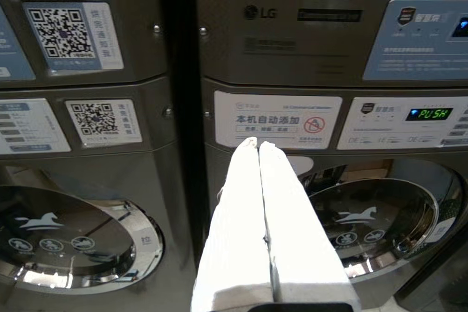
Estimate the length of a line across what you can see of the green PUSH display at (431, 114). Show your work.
Actual span ≈ 6.8 cm
Opposite edges: (407, 114), (449, 114)
Apparent span = 449 - 407 = 42 px
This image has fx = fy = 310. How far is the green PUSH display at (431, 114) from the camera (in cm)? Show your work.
Depth = focal length × actual span / apparent span = 310 × 6.8 / 42 = 50.2 cm
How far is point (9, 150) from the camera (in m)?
0.496
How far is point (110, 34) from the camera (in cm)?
38.1
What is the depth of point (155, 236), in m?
0.728
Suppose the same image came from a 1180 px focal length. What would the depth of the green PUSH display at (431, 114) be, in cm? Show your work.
Depth = focal length × actual span / apparent span = 1180 × 6.8 / 42 = 191.0 cm
